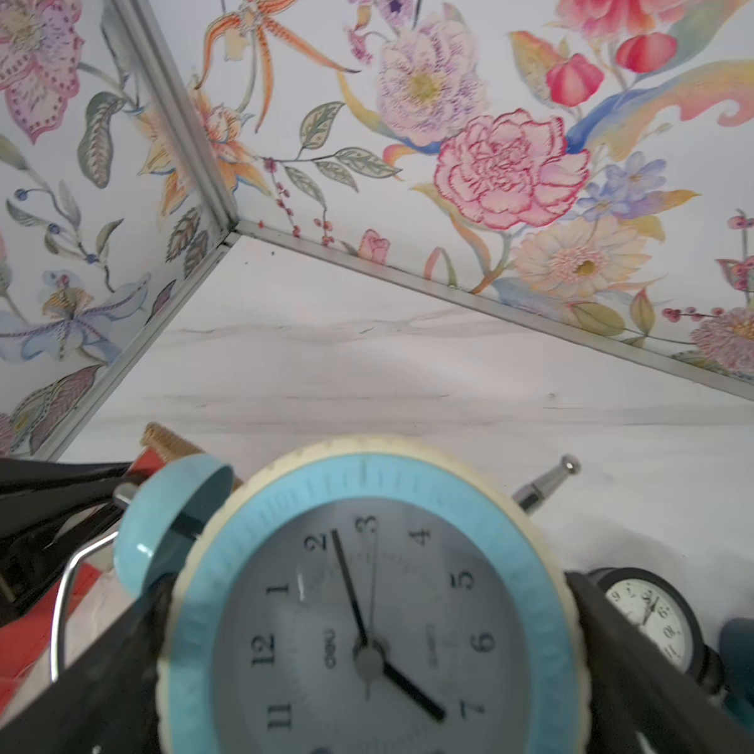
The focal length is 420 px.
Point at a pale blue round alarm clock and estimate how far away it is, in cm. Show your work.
Location: (304, 642)
Edges: (172, 595), (571, 595)
Size in pixels = 571 − 172 = 399 px
Real size ≈ 7.7 cm
Distance = focal length × real size ÷ size in pixels = 420 × 7.7 ÷ 399 = 8.1 cm
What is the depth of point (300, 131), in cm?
51.5
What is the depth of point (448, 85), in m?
0.401
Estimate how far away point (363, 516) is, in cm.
8.7
